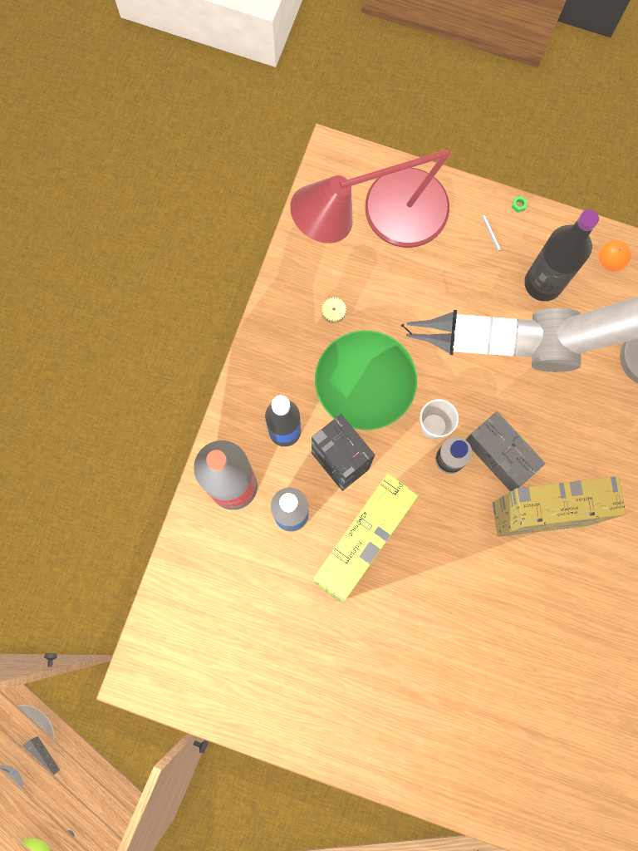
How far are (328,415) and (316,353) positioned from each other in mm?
123

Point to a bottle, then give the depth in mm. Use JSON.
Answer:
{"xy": [283, 421], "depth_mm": 1553}

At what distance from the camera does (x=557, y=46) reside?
2.841 metres

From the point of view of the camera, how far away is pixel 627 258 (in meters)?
1.744

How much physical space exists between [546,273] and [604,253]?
16.8cm

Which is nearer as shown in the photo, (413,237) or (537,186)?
(413,237)

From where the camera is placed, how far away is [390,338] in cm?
170.8

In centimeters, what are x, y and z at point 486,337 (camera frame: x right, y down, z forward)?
(29.3, -15.3, 162.0)

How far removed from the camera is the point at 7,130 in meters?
2.776

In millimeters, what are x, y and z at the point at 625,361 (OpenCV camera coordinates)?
(572, -120, 1723)

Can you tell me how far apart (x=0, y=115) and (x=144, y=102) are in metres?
0.435

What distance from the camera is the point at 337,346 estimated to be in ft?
5.652

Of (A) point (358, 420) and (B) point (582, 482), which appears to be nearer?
(B) point (582, 482)

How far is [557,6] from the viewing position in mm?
2540

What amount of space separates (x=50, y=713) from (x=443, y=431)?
1398mm

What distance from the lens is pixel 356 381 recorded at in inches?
68.51

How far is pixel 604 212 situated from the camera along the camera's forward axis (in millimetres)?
2737

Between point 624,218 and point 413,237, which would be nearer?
point 413,237
